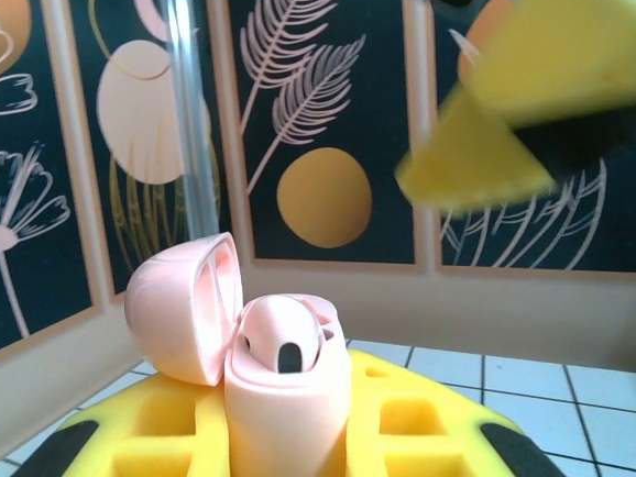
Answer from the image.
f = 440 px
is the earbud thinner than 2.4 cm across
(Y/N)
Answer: Y
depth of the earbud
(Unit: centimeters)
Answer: 7 cm
